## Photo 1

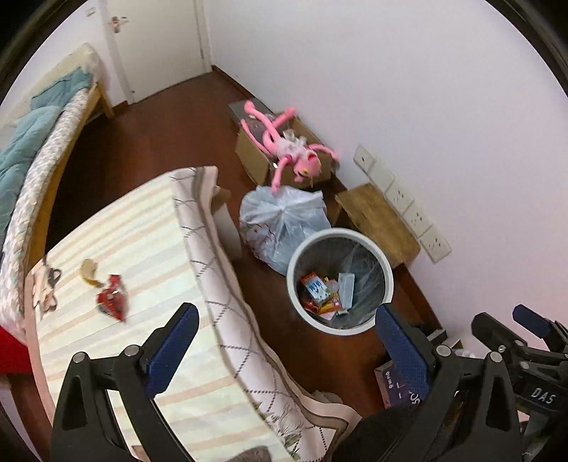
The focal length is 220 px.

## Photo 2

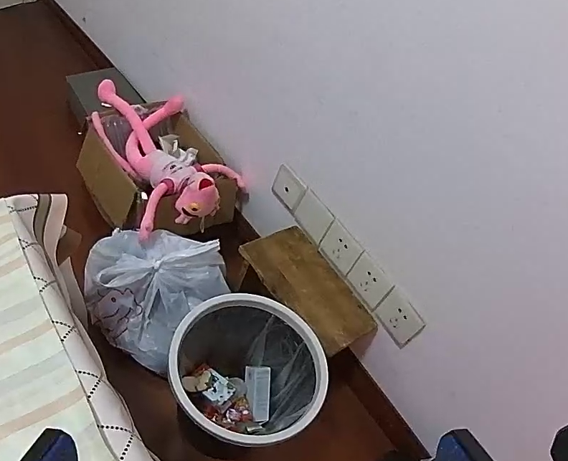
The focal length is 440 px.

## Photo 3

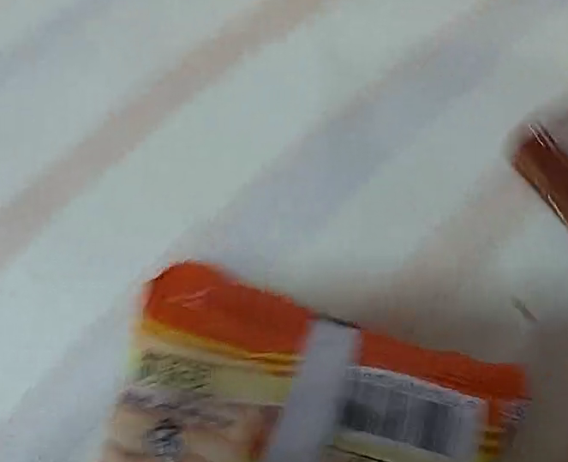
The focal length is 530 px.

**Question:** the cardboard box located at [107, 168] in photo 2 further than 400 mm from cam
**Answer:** Yes.

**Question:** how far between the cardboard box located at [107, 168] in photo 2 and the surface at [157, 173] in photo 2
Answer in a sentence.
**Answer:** My estimate is 141 mm.

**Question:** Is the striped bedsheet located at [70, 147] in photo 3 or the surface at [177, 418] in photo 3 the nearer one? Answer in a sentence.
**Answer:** The surface at [177, 418] in photo 3 is the nearer one.

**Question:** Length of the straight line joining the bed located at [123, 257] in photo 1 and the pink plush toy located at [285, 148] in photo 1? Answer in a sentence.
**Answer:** That's roughly 631 mm.

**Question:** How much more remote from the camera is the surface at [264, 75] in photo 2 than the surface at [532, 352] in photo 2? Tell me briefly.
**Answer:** 294 mm farther.

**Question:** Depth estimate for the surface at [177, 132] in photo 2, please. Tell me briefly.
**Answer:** About 1157 mm.

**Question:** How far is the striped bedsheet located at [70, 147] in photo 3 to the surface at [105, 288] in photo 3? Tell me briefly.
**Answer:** Close to 38 mm.

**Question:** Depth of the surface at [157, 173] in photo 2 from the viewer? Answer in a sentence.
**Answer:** Its depth is about 950 mm.

